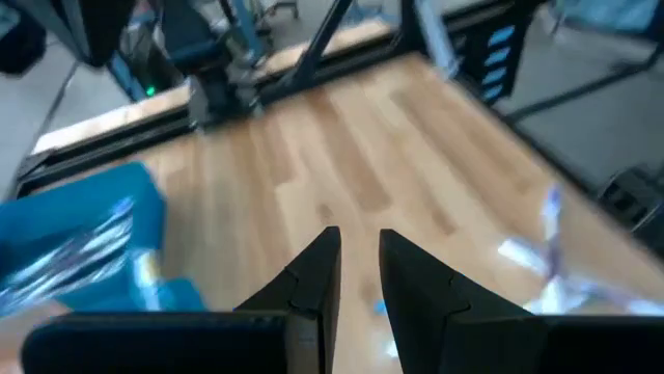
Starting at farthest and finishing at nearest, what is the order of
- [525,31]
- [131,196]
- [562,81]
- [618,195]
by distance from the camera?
1. [562,81]
2. [525,31]
3. [131,196]
4. [618,195]

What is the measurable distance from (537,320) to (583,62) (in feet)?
7.883

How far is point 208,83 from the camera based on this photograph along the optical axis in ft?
1.828

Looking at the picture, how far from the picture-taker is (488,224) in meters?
0.360

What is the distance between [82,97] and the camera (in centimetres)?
288.1

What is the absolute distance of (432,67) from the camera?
1.902 feet

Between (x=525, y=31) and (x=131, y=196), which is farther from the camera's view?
(x=525, y=31)

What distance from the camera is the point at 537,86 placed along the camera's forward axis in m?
1.800

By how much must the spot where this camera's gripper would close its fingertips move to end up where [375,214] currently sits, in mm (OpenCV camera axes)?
(39, 10, 290)

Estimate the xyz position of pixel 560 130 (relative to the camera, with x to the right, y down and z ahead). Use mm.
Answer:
(1069, -280, 1568)

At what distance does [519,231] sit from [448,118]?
0.199m

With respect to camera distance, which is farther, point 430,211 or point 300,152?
point 300,152

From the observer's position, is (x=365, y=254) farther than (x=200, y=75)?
No

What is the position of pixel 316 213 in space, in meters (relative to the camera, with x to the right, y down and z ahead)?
(-0.021, 0.029, 0.419)

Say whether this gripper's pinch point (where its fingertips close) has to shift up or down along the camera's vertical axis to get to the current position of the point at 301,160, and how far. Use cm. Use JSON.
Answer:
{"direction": "up", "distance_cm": 6.1}

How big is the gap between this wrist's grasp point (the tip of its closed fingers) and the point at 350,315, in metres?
0.241

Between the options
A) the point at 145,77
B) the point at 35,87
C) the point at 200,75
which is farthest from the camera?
the point at 35,87

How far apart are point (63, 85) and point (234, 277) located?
12.464ft

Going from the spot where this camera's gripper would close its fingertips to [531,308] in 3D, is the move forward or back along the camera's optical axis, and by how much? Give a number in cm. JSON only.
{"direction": "forward", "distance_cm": 18.5}

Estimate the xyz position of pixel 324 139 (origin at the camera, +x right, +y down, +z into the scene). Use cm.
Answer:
(-1.5, -7.6, 50.9)

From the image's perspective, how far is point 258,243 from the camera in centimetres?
40.6

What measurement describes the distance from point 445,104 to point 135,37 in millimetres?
1864

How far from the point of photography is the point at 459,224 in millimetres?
367

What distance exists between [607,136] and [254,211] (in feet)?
5.635

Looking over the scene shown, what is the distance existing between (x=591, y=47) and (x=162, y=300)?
2520mm

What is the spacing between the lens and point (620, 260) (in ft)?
1.013

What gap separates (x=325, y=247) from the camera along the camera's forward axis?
8.9 centimetres
